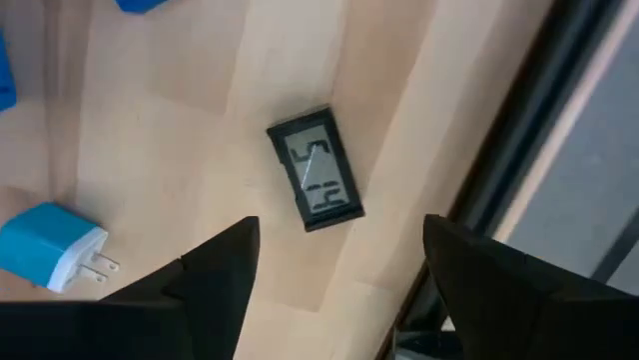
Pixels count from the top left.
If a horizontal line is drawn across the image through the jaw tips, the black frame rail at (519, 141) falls above it.
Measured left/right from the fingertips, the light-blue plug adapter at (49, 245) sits 0.15 metres to the left.
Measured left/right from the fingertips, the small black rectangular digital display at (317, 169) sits 0.01 metres to the left.
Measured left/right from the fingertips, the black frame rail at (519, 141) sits 0.10 metres to the right.
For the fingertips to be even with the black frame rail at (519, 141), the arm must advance 0.07 metres.
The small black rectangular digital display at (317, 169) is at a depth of 0.18 metres.
